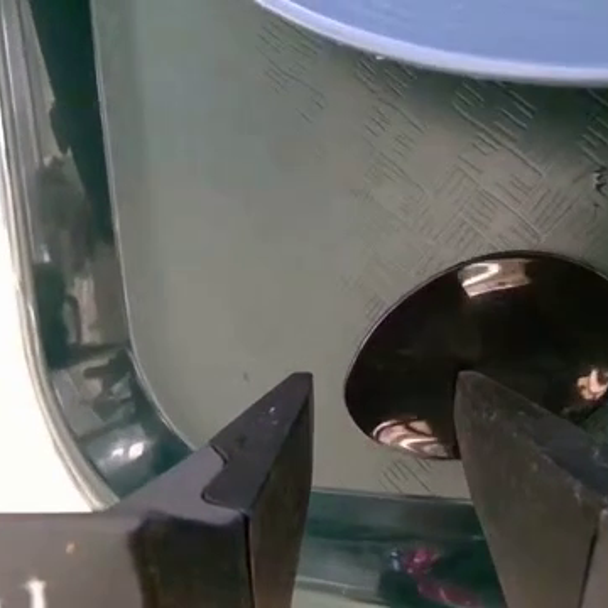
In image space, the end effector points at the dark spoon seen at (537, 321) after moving up.
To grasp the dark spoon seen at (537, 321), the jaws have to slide right.
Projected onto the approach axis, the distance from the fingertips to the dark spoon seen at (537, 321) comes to 0.009 metres.
